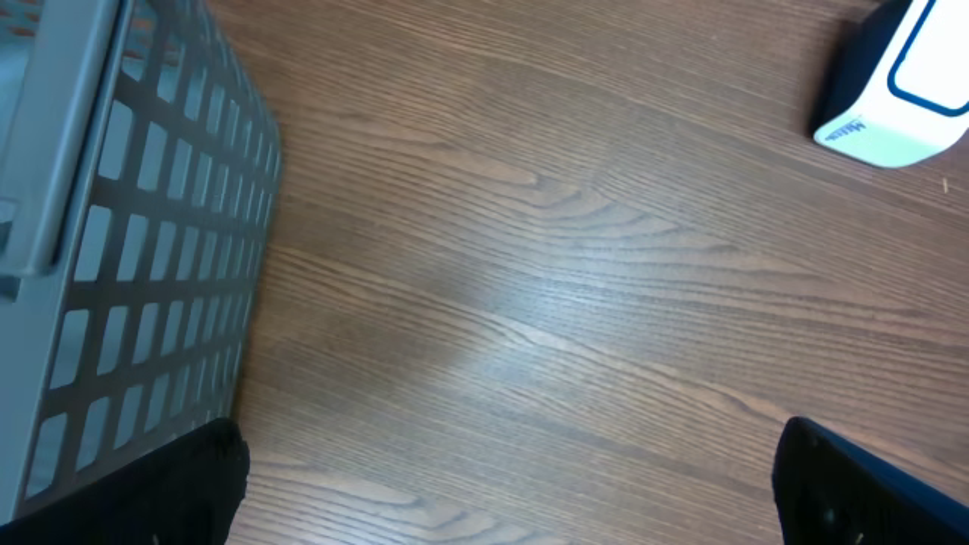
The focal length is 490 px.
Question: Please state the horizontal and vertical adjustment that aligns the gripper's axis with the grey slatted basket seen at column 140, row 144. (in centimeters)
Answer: Left by 12.2 cm / up by 3.7 cm.

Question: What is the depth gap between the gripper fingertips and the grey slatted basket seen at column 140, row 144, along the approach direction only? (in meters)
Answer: Roughly 0.104 m.

